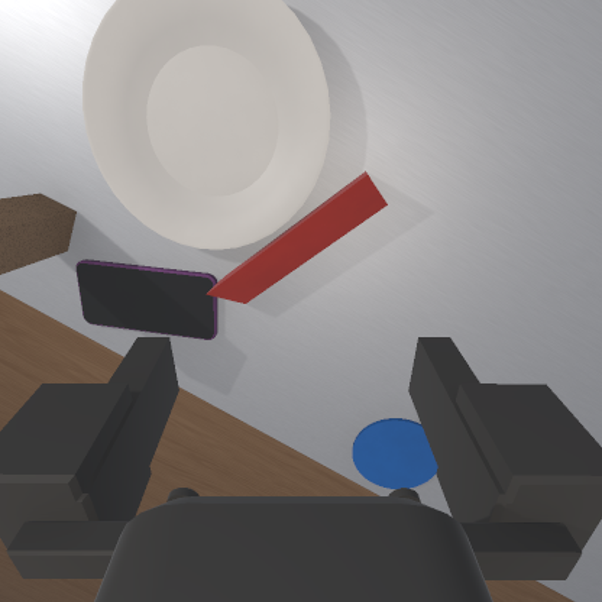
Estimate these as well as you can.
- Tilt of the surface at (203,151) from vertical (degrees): 90
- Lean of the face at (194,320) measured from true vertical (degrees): 90
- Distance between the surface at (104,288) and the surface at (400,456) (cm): 34.7
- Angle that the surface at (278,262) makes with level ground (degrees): 55
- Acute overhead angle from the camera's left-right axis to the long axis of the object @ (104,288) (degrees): 4
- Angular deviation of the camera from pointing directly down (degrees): 22
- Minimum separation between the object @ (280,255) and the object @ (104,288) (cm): 0.7
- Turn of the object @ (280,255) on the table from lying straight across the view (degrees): 37
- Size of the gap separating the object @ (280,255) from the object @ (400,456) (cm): 17.9
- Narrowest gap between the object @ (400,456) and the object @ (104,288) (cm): 18.2
